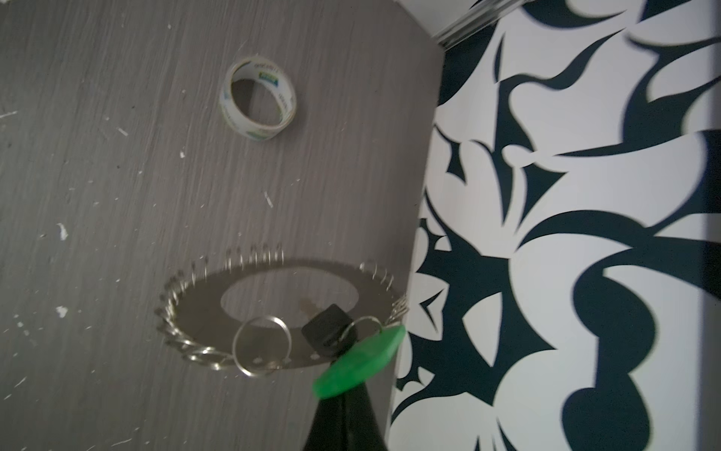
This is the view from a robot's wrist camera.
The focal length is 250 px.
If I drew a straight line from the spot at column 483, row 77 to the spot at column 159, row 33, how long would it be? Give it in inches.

Somewhere around 22.6 inches.

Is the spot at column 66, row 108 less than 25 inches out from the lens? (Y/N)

Y

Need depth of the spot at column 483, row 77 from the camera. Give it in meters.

0.538 meters.

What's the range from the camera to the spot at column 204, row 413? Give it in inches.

That's 13.1 inches.

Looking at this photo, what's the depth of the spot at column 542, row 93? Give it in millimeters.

The spot at column 542, row 93 sits about 442 millimeters away.

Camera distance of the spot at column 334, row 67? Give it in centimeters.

43.0 centimeters, roughly.

